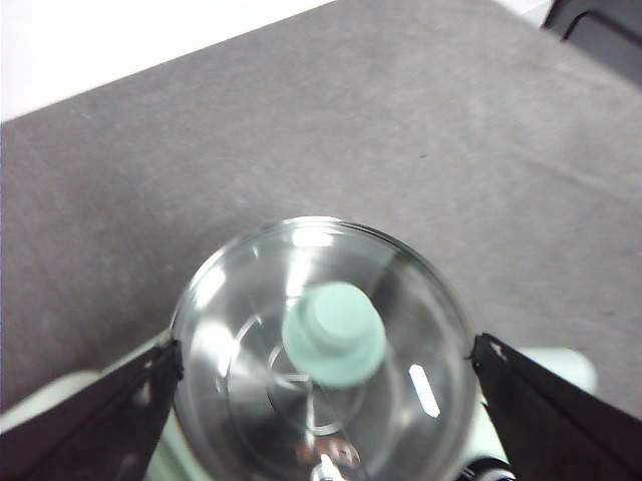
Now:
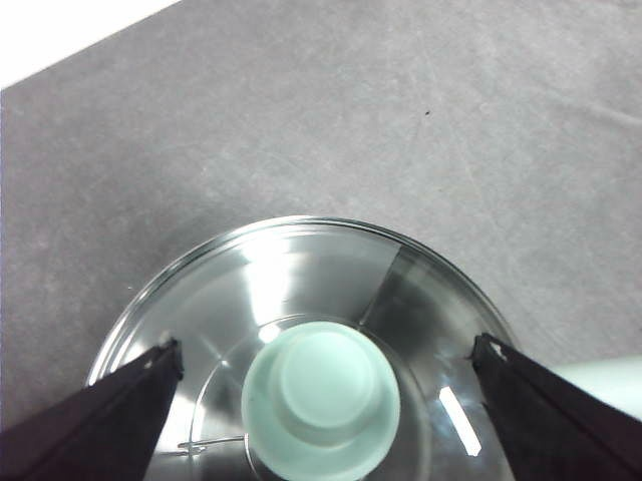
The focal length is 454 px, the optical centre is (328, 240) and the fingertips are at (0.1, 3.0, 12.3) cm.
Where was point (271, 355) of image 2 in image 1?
[305, 299]
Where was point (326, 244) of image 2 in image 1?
[341, 241]
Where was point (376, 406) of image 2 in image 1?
[372, 333]
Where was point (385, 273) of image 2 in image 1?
[383, 270]
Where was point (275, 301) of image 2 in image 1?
[299, 280]
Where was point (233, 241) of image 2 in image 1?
[274, 230]
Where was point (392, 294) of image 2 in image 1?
[387, 285]
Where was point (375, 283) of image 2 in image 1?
[375, 277]
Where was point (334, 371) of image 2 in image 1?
[348, 307]
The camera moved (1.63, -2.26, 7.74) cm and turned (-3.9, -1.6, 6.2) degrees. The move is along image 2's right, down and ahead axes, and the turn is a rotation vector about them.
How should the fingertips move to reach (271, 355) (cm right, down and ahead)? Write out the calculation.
Same point in image 1: (305, 299)
Lens distortion: small
Corrected for the turn = (305, 299) rotated by (3.9, 1.6, -6.2) degrees = (323, 269)
Parallax in y = 269 - 355 = -86 px
Pixels from centre = 269 - 240 = 29 px
Depth = (focal length · move down - pixels from centre · move ahead) / parallax = (454 · (-2.26) - 29 · 7.74) / (-86) = (-1026.04 - 224.46) / (-86) = -1250.5 / (-86) = 14.5 cm
Right of the camera = (x - centre x) · depth / focal length = (271 - 328) · 14.5 / 454 = -1.8 cm
Down from the camera = (y - centre y) · depth / focal length = (355 - 240) · 14.5 / 454 = 3.7 cm
From the fingertips = (right, down, depth) - fingertips = (-1.8, 3.7, 14.5) - (0.1, 3.0, 12.3) = (-1.9, 0.7, 2.2) cm
Between the fingers? no
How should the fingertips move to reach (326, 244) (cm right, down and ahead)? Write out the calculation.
Same point in image 1: (341, 241)
Lens distortion: small
Corrected for the turn = (341, 241) rotated by (3.9, 1.6, -6.2) degrees = (352, 208)
Parallax in y = 208 - 244 = -36 px
Pixels from centre = 208 - 240 = -32 px
Depth = (focal length · move down - pixels from centre · move ahead) / parallax = (454 · (-2.26) - (-32) · 7.74) / (-36) = (-1026.04 - (-247.68)) / (-36) = -778.36 / (-36) = 21.6 cm
Right of the camera = (x - centre x) · depth / focal length = (326 - 328) · 21.6 / 454 = -0.1 cm
Down from the camera = (y - centre y) · depth / focal length = (244 - 240) · 21.6 / 454 = 0.2 cm
From the fingertips = (right, down, depth) - fingertips = (-0.1, 0.2, 21.6) - (0.1, 3.0, 12.3) = (-0.2, -2.8, 9.3) cm
Between the fingers? no
